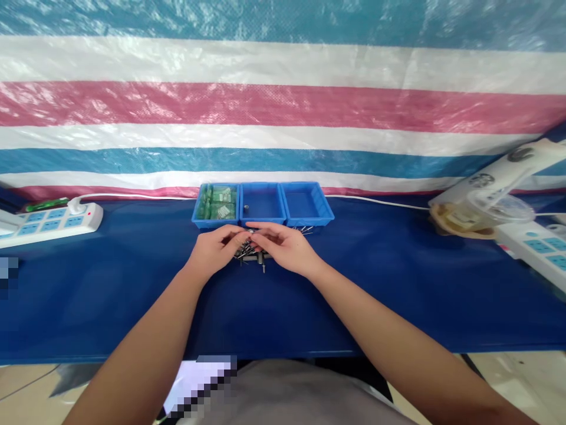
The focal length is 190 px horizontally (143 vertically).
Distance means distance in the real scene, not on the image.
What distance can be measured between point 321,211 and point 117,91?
465 mm

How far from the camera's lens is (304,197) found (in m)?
0.555

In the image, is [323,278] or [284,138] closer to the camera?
[323,278]

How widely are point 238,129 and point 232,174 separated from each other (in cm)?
13.7

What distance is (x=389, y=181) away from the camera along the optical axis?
49.8 centimetres

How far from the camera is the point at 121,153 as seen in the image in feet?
1.038

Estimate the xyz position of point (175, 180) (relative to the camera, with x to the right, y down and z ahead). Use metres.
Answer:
(-0.261, -0.102, 0.410)

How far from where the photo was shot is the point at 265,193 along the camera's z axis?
0.488 meters

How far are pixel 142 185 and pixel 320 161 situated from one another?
42.5 cm

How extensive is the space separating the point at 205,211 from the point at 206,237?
0.129 meters

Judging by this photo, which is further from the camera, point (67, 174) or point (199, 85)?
point (67, 174)

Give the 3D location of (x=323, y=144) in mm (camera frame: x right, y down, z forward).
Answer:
(77, -181, 393)

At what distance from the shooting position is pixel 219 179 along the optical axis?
43.6 cm

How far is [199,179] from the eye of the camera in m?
0.426

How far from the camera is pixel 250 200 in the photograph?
48.0 cm

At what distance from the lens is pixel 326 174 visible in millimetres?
481

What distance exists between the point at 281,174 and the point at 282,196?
0.259ft

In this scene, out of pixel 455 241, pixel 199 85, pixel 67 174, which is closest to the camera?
pixel 199 85

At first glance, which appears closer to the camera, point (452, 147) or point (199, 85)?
point (199, 85)

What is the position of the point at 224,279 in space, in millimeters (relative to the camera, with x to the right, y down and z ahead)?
(-113, 169, 343)

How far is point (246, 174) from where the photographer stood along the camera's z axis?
0.445 m

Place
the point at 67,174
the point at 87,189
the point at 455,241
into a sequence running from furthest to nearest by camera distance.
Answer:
the point at 455,241, the point at 87,189, the point at 67,174

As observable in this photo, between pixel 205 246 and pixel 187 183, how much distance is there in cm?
24.9
